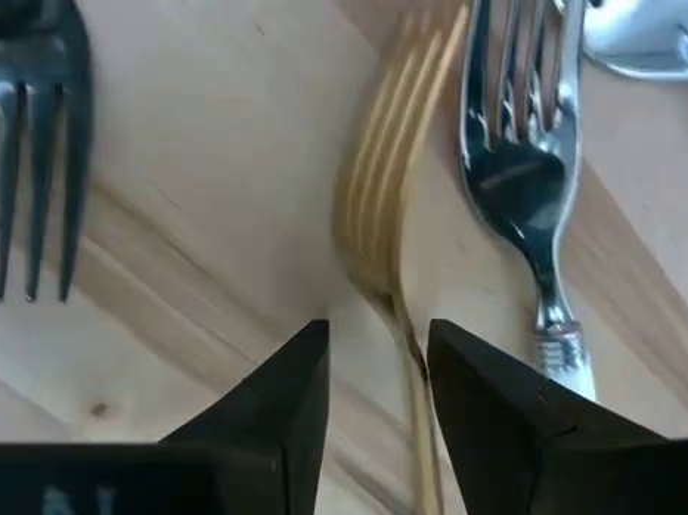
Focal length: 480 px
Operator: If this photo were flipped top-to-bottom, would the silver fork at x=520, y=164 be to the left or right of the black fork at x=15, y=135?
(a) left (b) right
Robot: (b) right
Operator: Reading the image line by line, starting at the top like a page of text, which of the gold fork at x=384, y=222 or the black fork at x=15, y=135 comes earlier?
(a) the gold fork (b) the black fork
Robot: (b) the black fork
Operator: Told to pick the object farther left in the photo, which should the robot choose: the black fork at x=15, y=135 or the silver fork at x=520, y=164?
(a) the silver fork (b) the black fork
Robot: (b) the black fork
